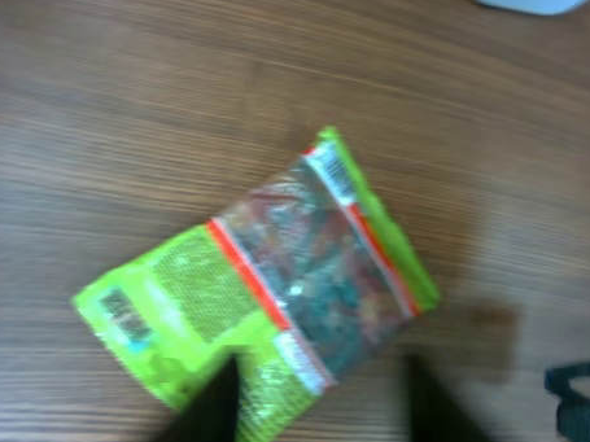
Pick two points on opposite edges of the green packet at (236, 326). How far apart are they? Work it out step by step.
Physical span ≈ 18.0 cm
Endpoints: (145, 386), (393, 223)
Span in the image = √((393 - 145)² + (386 - 223)²) = 297 px
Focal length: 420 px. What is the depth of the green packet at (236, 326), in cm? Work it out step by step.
Depth = focal length · physical span / span in the image = 420 · 18.0 / 297 = 25.5 cm
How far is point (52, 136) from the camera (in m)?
0.23
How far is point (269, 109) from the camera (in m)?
0.27
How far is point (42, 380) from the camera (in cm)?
23.3
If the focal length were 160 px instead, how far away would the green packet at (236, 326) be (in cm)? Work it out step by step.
Depth = focal length · physical span / span in the image = 160 · 18.0 / 297 = 9.7 cm
